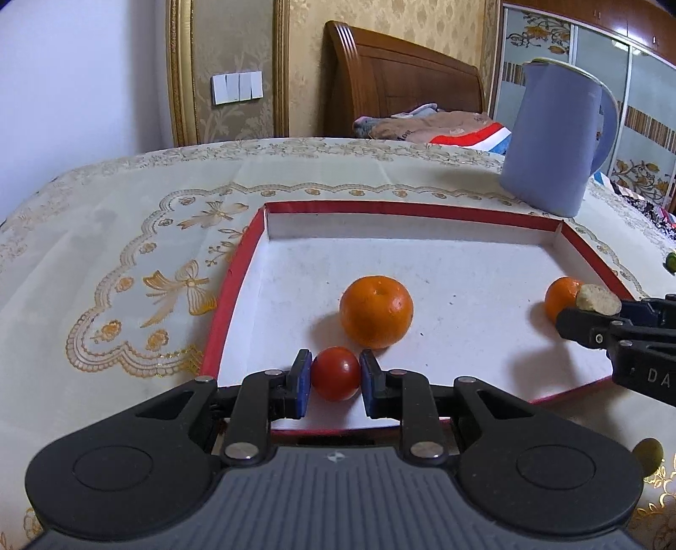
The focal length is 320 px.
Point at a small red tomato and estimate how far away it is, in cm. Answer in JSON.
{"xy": [337, 373], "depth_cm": 13.4}
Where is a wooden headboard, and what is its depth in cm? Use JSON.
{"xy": [402, 81], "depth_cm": 126.0}
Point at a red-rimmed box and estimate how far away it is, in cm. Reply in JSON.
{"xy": [237, 292], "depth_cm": 19.0}
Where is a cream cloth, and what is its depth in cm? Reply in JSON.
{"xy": [127, 237], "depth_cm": 27.9}
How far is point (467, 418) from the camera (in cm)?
7.7
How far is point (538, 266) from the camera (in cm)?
26.4
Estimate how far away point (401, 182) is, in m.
0.404
